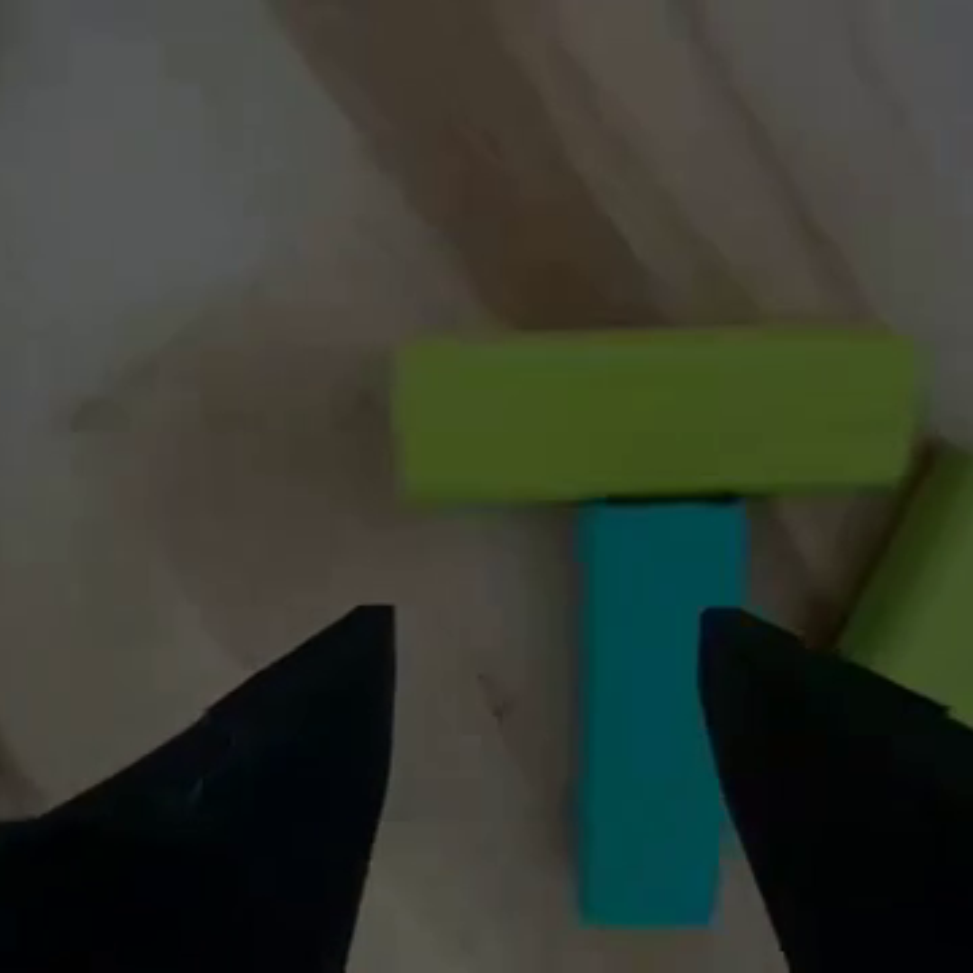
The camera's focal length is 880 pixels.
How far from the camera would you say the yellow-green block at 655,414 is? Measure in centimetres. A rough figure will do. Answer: Close to 13 cm.
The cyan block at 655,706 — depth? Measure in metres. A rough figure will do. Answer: Looks like 0.14 m.
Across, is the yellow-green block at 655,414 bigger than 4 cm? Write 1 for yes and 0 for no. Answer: 0
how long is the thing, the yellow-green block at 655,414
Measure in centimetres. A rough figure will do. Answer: Around 8 cm, longest side.
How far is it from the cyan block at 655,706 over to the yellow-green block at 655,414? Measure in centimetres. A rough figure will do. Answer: Somewhere around 5 cm.
